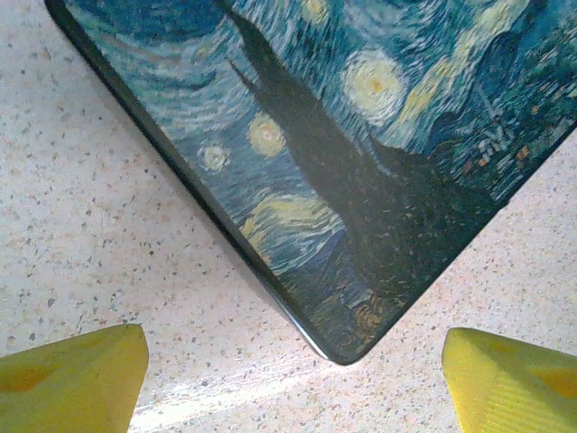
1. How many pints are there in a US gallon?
There are 8 pints in a US gallon.
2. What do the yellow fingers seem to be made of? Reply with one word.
Plastic
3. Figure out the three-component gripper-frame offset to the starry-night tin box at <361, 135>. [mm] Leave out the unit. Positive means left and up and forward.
-27, 37, 77
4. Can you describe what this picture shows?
A dark-edged rectangular object printed with a swirling starry night painting lies on a pale speckled surface, with two yellow gripper fingers at the bottom corners.
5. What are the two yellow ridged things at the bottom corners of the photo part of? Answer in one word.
Gripper
